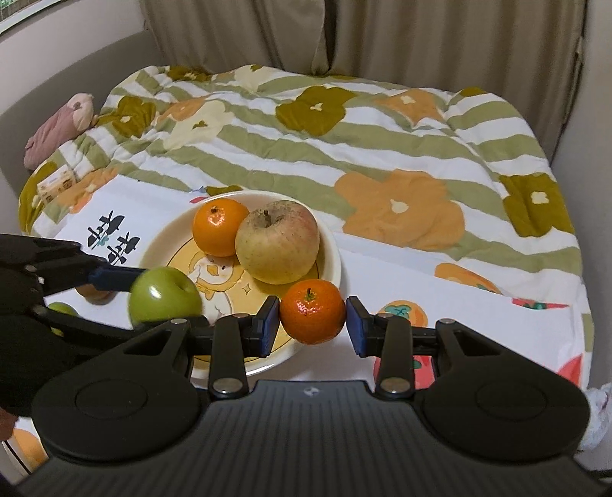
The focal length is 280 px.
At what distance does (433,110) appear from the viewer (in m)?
0.839

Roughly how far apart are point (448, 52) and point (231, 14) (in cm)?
97.3

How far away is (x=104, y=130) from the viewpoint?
846mm

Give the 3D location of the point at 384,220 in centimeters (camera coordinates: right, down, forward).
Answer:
(14.5, -2.8, 53.8)

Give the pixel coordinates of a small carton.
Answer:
(57, 185)

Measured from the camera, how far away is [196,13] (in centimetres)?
105.5

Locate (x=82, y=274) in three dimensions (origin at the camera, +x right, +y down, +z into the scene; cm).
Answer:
(-14.4, 2.5, 13.7)

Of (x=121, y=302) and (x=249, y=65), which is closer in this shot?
(x=121, y=302)

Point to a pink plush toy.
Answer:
(61, 128)

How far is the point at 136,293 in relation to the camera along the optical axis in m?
0.140

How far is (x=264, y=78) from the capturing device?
1.058m

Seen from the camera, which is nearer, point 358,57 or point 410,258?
point 410,258

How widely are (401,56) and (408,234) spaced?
0.867 m

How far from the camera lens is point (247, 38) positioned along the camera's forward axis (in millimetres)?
1073

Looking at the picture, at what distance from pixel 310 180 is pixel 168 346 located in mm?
575

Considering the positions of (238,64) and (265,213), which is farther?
(238,64)

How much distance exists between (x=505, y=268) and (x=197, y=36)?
5.427ft

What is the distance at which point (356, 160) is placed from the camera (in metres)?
0.670

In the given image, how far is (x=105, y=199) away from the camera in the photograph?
0.382 m
